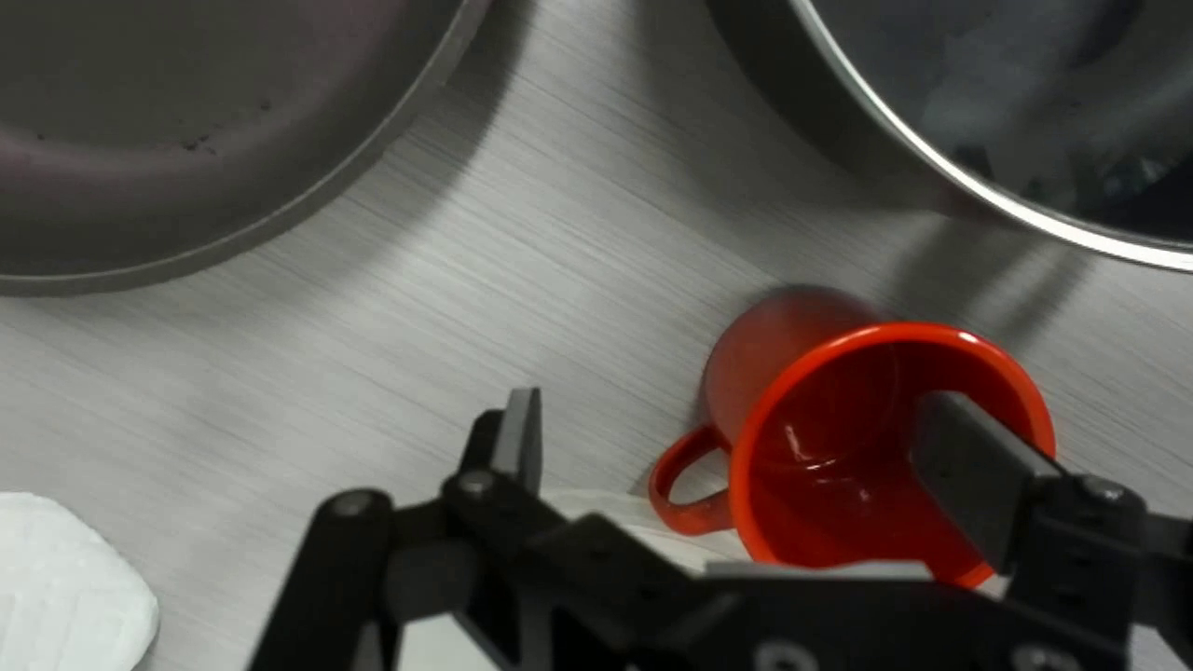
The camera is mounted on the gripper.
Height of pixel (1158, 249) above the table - 11 cm.
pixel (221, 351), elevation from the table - 0 cm.
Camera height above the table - 26 cm.
